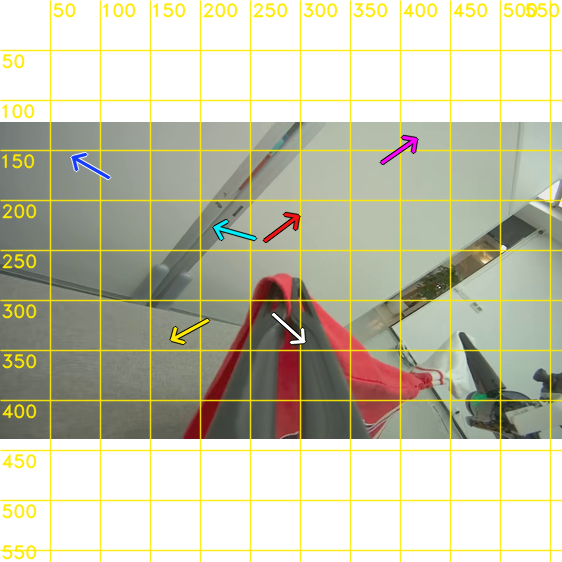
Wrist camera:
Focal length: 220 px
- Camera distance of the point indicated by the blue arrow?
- 13.8 inches
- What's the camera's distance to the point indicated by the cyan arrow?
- 20.7 inches
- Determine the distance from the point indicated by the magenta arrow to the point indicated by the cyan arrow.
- 21.1 inches
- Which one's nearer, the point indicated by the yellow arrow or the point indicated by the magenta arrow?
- the point indicated by the yellow arrow
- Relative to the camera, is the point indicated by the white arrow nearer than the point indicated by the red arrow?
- yes
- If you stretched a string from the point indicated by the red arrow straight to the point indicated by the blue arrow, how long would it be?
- 18.1 inches
